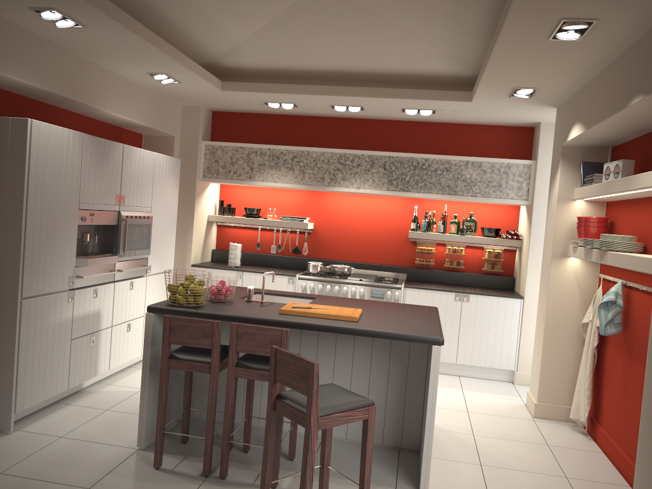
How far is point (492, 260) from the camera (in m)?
7.14
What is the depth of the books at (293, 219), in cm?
750.1
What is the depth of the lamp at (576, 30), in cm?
344.2
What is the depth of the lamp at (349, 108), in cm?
640.7
